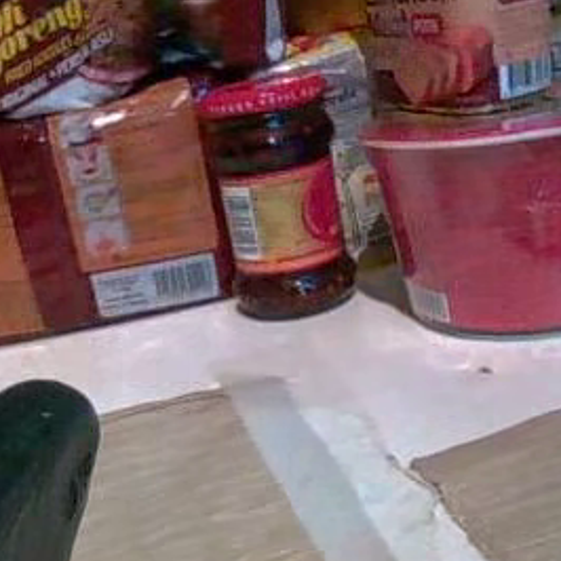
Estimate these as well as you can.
- I need the length of the jar at pixel (271, 129). Measure in inches. Round it. Use a full sentence.
- At full length, the jar at pixel (271, 129) measures close to 4 inches.
- Does the jar at pixel (271, 129) measure less than 4 inches from side to side?
- yes
